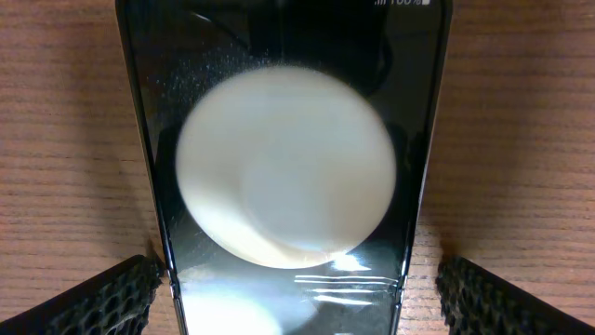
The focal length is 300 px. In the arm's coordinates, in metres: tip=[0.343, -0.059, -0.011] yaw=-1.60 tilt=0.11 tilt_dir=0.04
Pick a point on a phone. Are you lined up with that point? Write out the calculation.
Phone: at (370, 42)
Where the gripper would land: (296, 274)
Gap right in the image ≈ 0.016 m
Gap up in the image ≈ 0.067 m
Image right, in the arm's axes = (cos(yaw), sin(yaw)) = (cos(-1.60), sin(-1.60)) = (-0.029, -1.000)
Image up, in the arm's axes = (-sin(yaw), cos(yaw)) = (1.000, -0.029)
Move = gap right · image right + gap up · image up = 0.016 · (-0.029, -1.000) + 0.067 · (1.000, -0.029) = (0.067, -0.018) m
Goal = tip + move = (0.343, -0.059) + (0.067, -0.018) = (0.410, -0.077) m
Distance to move = √(0.067² + (-0.018)²) = 0.069 m
Lined up (within 0.02 m)? 0.069 ≥ 0.02, so no
